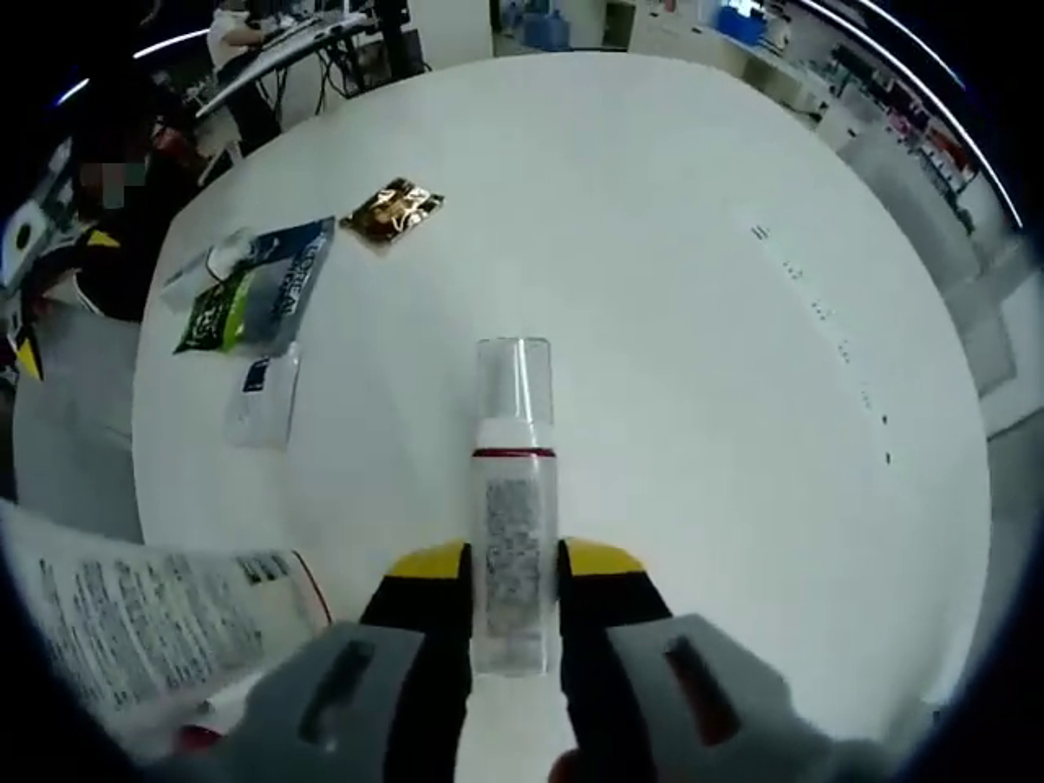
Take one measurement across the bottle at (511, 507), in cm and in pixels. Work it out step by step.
Actual size ≈ 2.7 cm
Edges: (472, 507), (558, 507)
Apparent size = 558 − 472 = 86 px
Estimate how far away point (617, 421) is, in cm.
16.8
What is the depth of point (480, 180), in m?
0.23
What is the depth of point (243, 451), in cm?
16.2
